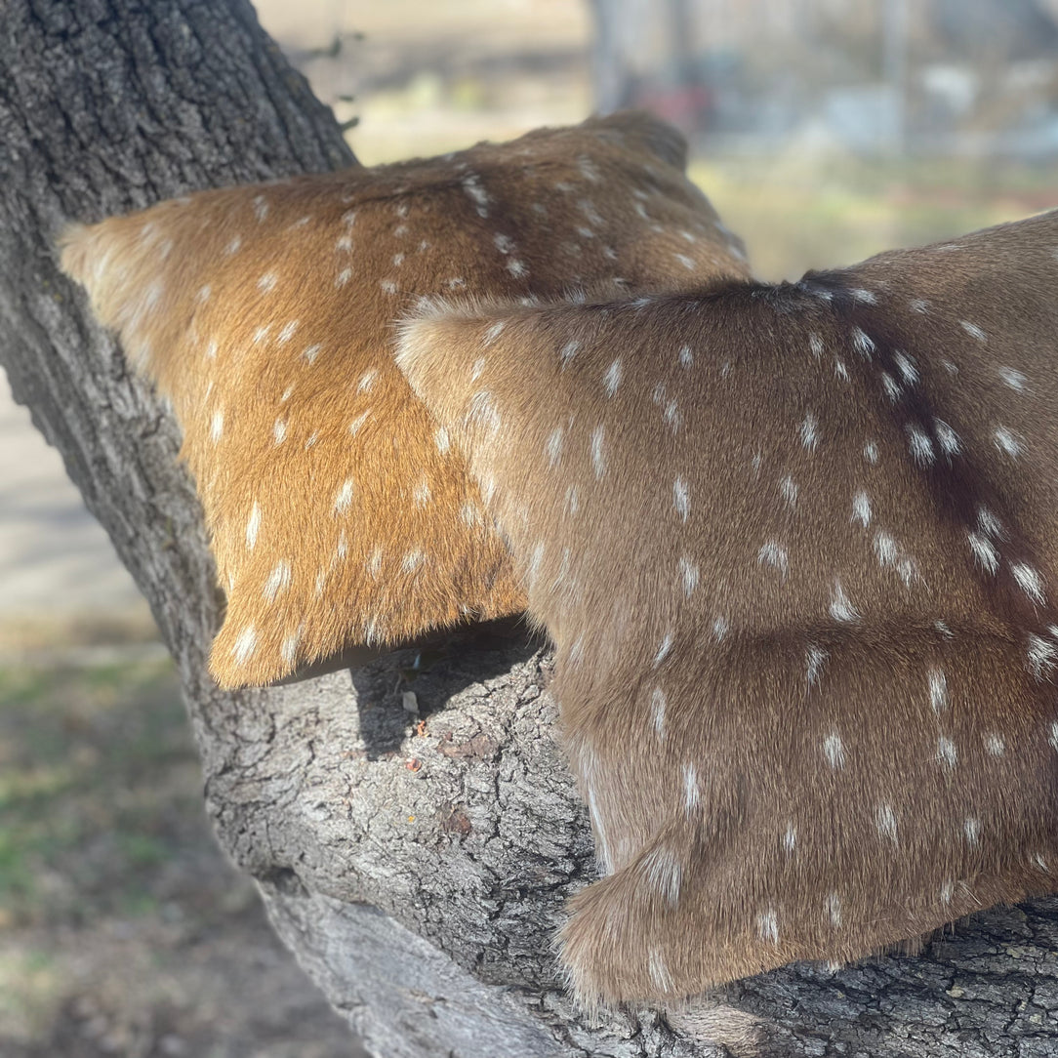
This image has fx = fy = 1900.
The tan fur pillow at x=333, y=380 is roughly 0.43 metres across.
In this image, the depth of the tan fur pillow at x=333, y=380 is roughly 1.39 metres.
